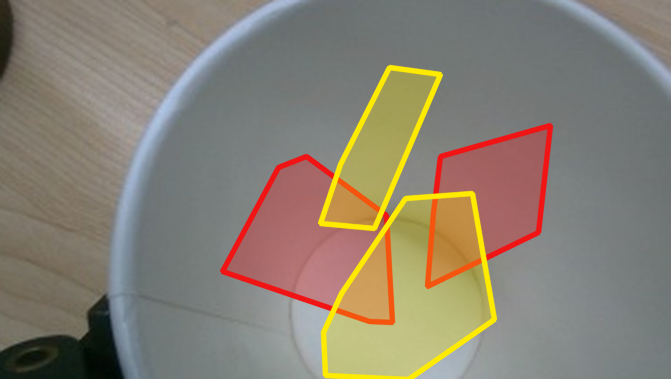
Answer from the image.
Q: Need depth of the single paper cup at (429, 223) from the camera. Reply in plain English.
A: The depth is 14.4 centimeters.
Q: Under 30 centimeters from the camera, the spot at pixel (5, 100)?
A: yes
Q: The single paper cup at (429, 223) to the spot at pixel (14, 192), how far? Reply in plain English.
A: It comes to 13.7 centimeters.
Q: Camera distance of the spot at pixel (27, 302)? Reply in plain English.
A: About 15.1 centimeters from the camera.
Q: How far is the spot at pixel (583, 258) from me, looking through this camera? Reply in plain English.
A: 8.6 centimeters from the camera.
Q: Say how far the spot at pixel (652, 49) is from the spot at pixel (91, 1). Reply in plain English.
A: My estimate is 21.7 centimeters.
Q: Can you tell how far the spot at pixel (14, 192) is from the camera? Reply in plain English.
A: The spot at pixel (14, 192) sits about 16.5 centimeters away.
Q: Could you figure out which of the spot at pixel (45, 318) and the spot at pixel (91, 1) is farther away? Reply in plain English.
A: The spot at pixel (91, 1) is farther.
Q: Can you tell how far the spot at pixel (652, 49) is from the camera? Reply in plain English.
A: 17.9 centimeters.
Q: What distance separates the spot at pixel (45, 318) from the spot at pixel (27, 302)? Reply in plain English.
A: Around 0.8 centimeters, point to point.
